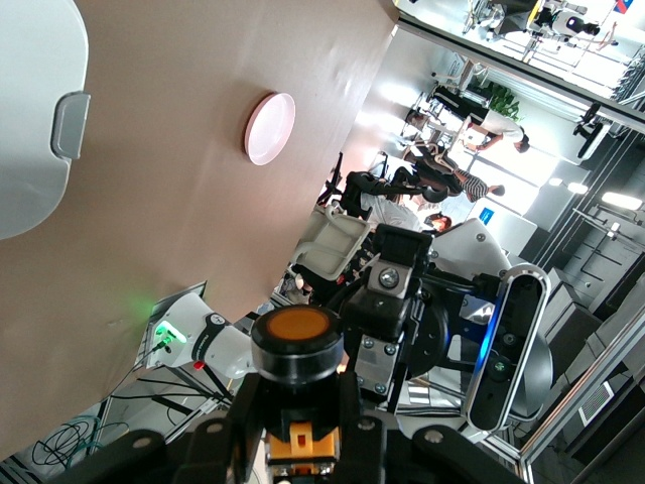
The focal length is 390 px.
<question>Let me know the depth of pixel (219, 252). (Unit: millimetres)</question>
<answer>1091 mm</answer>
<question>Determine whether pixel (445, 287) is located at a distance greater than 600 mm from the camera.</question>
<answer>Nope</answer>
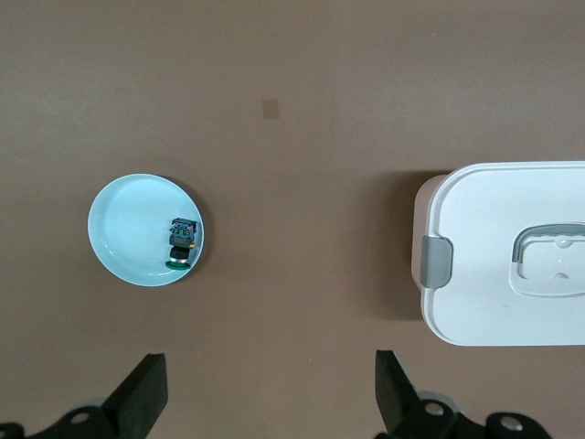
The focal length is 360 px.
<question>Let me know the depth of pixel (566, 329). (Unit: millimetres)</question>
<answer>446 mm</answer>
<question>Determine whether pixel (73, 234) is located at a distance greater than 310 mm from the camera.</question>
<answer>Yep</answer>
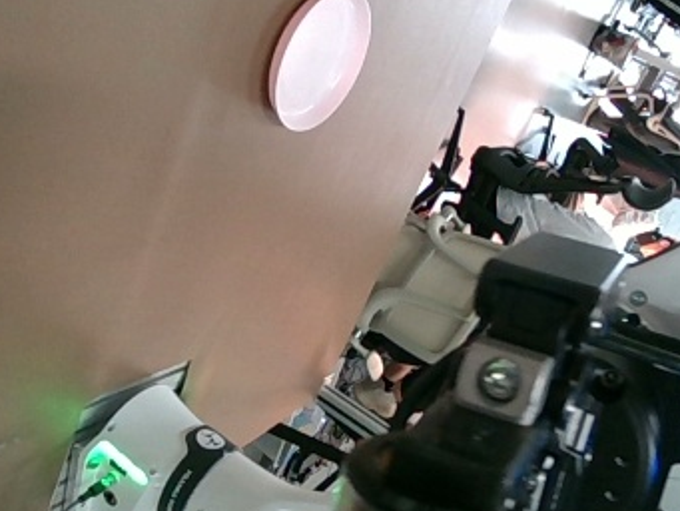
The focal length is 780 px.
<question>Let me know the depth of pixel (345, 242). (Unit: millimetres)</question>
<answer>1385 mm</answer>
<question>Determine whether pixel (182, 118) is located at a distance greater than 1300 mm from the camera.</question>
<answer>Nope</answer>
